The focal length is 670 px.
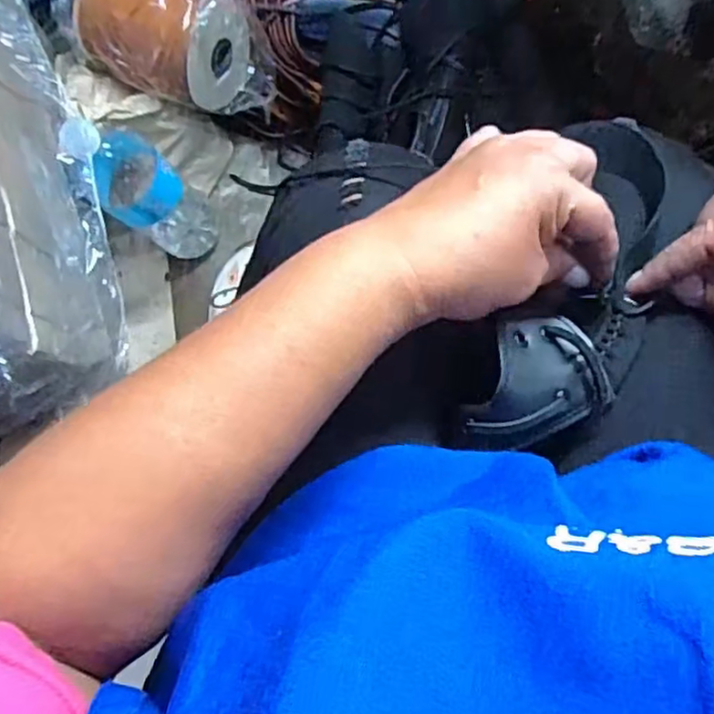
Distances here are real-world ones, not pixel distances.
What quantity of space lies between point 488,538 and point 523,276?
0.143 metres

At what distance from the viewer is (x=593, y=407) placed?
31.9 cm

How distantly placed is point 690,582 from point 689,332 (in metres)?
0.200

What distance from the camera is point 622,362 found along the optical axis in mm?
322

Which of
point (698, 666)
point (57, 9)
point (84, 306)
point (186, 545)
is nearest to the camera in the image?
point (698, 666)

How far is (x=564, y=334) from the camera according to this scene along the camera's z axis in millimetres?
323

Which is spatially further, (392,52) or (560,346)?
(392,52)

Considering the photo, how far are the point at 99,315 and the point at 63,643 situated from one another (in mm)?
395

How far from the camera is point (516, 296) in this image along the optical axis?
0.292 meters

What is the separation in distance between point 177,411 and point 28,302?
13.02 inches

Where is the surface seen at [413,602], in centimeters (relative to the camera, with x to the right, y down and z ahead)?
(1.5, 6.6, 18.0)

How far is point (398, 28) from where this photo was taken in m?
0.780

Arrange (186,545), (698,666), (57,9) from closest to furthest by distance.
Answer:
1. (698,666)
2. (186,545)
3. (57,9)

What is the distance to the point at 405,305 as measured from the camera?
0.876ft

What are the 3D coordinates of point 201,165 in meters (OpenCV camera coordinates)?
(-0.179, -0.221, 0.794)

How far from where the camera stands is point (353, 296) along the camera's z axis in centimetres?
25.7

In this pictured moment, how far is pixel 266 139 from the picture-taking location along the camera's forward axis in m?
0.802

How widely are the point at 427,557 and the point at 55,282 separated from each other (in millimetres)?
450

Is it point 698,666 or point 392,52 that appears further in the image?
point 392,52

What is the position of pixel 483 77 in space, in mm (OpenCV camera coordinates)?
(128, -280, 675)

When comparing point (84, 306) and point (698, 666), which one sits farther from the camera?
point (84, 306)

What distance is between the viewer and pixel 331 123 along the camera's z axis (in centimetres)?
74.3

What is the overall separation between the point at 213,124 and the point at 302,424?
2.027 ft
